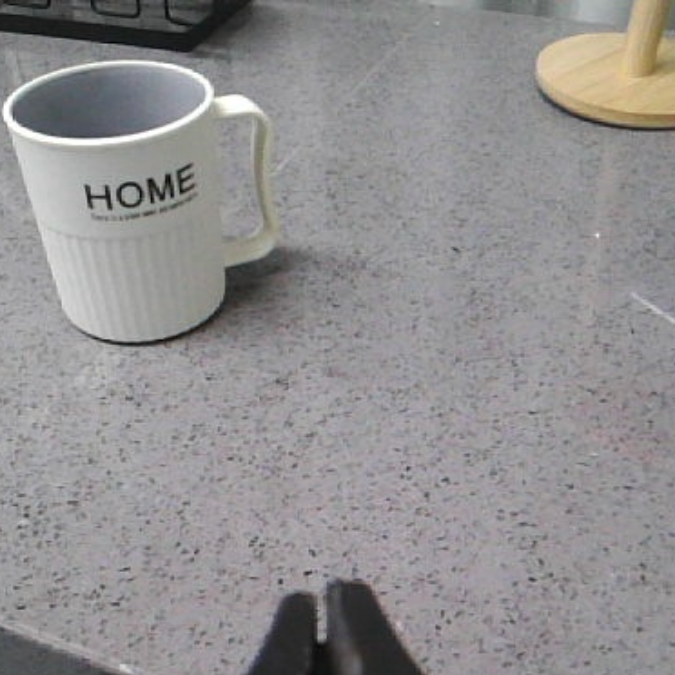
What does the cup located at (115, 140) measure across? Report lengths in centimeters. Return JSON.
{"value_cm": 10.5}
